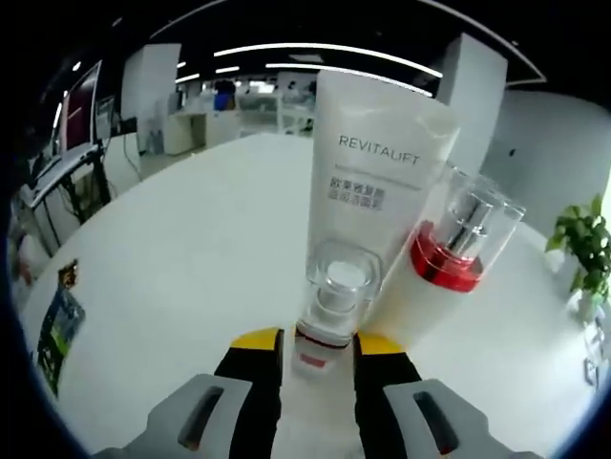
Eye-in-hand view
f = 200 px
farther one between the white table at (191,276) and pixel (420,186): The white table at (191,276)
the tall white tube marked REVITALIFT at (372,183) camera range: 7.2 cm
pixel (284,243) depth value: 26.4 cm
